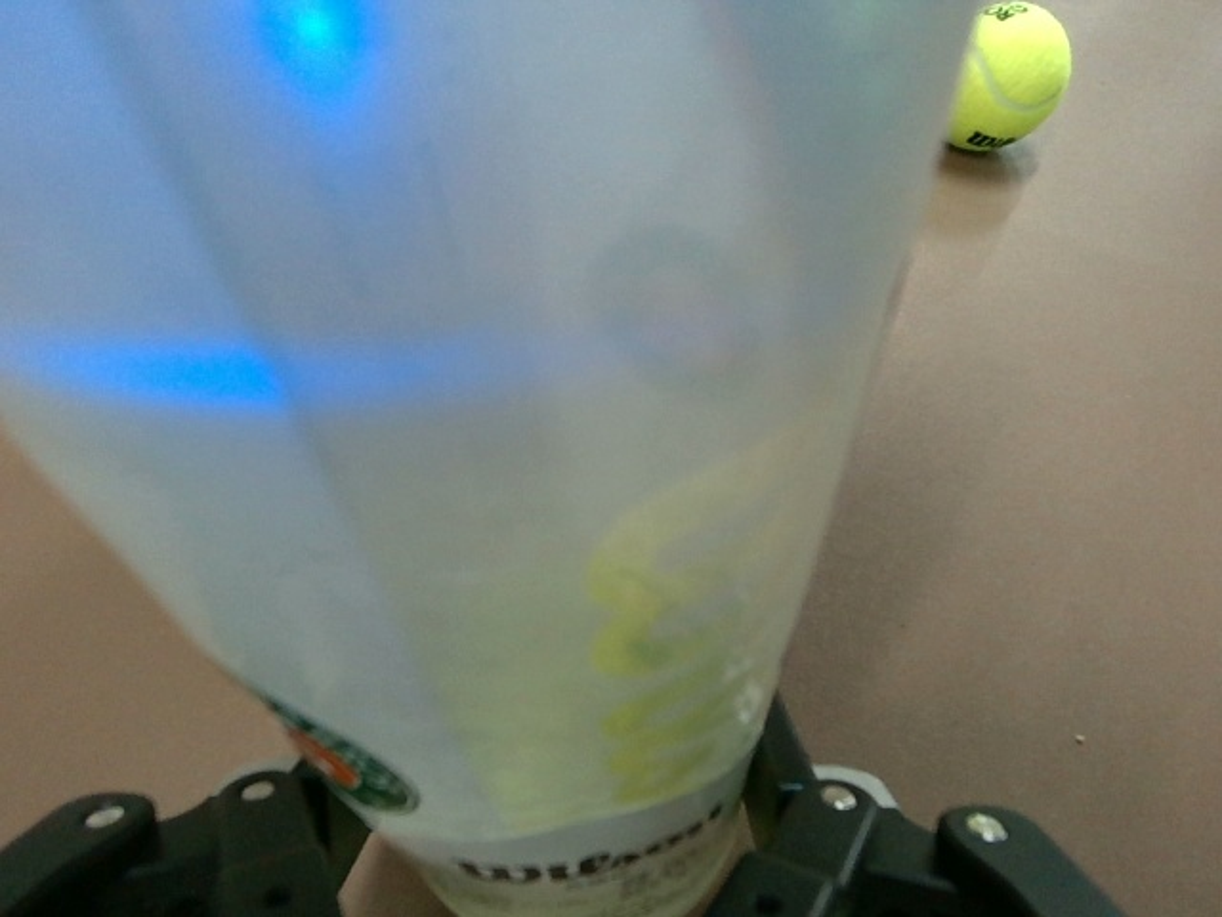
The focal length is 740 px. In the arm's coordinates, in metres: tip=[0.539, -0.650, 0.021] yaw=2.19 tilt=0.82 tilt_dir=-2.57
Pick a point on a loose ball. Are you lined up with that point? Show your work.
Loose ball: pixel (1009, 77)
Going straight down, the gripper lands at: (570, 746)
Offset right in the image ~ 0.202 m
Offset up in the image ~ 0.307 m
Image right, in the arm's axes = (cos(yaw), sin(yaw)) = (cos(2.19), sin(2.19)) = (-0.580, 0.814)
Image up, in the arm's axes = (-sin(yaw), cos(yaw)) = (-0.814, -0.580)
Move = offset right * image right + offset up * image up = 0.202 * (-0.580, 0.814) + 0.307 * (-0.814, -0.580) = (-0.367, -0.014) m
New position = tip + move = (0.539, -0.650) + (-0.367, -0.014) = (0.172, -0.664) m
Length of the move = sqrt((-0.367)**2 + (-0.014)**2) = 0.367 m
Lined up (within 0.02 m)? 0.367 >= 0.02, so no
